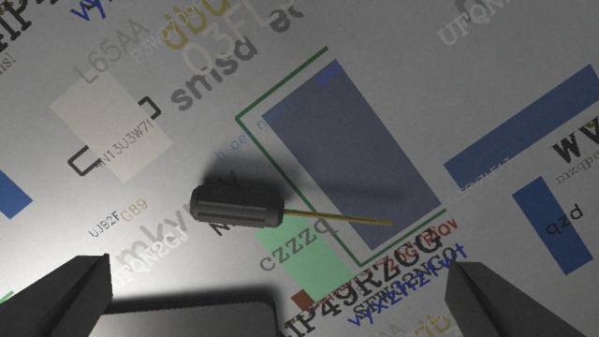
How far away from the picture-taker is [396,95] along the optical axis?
27.9 centimetres

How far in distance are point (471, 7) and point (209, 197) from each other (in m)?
0.172

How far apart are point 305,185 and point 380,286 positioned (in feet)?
0.280

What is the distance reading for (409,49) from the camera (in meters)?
0.270

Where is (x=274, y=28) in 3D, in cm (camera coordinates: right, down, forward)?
(-1.3, -7.3, 26.4)

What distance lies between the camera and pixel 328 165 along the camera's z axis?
0.292 meters

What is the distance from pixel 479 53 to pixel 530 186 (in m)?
0.088

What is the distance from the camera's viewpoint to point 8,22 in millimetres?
259

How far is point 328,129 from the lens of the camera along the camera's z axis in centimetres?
28.4

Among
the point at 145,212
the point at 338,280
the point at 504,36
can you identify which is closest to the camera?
the point at 504,36

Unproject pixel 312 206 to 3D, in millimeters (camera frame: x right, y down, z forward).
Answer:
(8, 23, 300)

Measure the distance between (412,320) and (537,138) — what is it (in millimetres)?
140

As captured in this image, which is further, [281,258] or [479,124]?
[281,258]

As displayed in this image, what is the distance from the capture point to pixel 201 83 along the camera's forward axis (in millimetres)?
273

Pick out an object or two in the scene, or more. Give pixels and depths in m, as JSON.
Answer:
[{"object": "screwdriver", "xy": [252, 208], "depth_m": 0.278}]

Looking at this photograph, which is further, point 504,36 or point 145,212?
point 145,212

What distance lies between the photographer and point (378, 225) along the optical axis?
12.06 inches

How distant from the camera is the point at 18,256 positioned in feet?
1.003
